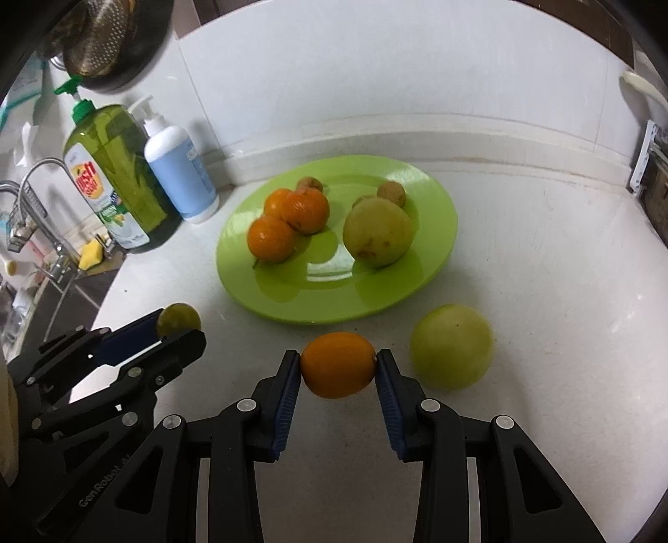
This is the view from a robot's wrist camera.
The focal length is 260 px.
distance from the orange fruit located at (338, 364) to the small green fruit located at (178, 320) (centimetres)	9.2
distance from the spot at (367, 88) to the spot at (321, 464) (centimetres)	35.7
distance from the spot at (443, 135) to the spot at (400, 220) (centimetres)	19.4
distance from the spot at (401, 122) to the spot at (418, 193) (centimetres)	12.0
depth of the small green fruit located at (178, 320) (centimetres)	12.3
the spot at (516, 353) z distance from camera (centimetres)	14.0
